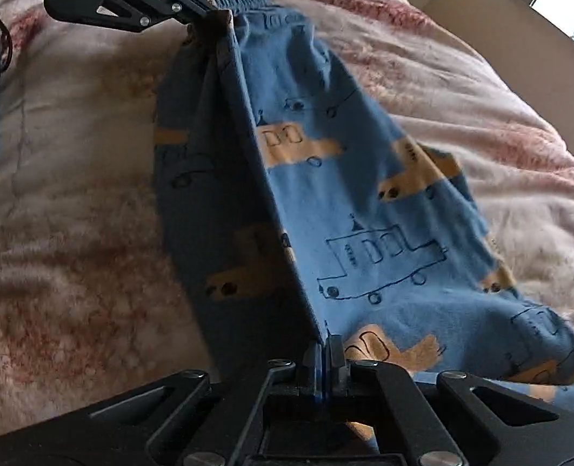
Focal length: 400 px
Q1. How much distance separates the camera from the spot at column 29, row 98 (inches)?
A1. The spot at column 29, row 98 appears at a camera distance of 9.8 inches.

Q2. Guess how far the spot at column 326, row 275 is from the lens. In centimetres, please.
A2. Along the camera's viewing axis, the spot at column 326, row 275 is 20.2 centimetres out.

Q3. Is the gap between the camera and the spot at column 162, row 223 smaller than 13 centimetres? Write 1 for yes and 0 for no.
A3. 0

